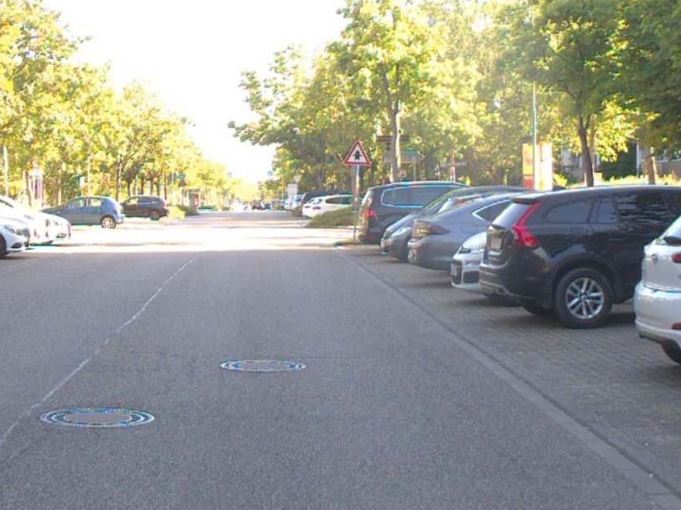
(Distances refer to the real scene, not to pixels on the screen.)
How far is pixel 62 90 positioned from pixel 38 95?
4.64 feet

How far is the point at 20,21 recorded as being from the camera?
52755 mm

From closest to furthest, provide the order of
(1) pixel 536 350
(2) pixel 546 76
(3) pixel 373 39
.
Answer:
(1) pixel 536 350
(2) pixel 546 76
(3) pixel 373 39

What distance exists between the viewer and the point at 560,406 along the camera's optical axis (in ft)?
32.6

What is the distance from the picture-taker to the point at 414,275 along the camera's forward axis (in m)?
25.2

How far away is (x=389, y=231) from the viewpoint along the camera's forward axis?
30503 mm

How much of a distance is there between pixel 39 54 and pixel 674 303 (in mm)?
51364

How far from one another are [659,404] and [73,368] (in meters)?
5.09

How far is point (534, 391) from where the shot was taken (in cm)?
1072

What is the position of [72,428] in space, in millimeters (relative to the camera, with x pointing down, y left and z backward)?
(1080, 1744, -8635)

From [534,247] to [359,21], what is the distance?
28279 mm

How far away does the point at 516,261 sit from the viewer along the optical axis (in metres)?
15.1

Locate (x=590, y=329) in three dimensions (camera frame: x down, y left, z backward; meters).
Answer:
(0.78, -2.77, -14.98)

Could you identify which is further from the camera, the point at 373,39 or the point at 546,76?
the point at 373,39

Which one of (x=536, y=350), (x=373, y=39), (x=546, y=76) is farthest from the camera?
(x=373, y=39)

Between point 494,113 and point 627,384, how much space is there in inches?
2157

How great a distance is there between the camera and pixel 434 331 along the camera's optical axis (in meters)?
15.4

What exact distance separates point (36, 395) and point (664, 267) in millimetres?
5098

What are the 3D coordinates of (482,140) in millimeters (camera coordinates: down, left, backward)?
(-5678, -7350, -69104)

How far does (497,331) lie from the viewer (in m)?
15.0

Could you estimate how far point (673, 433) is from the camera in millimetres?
8619

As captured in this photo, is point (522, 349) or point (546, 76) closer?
point (522, 349)
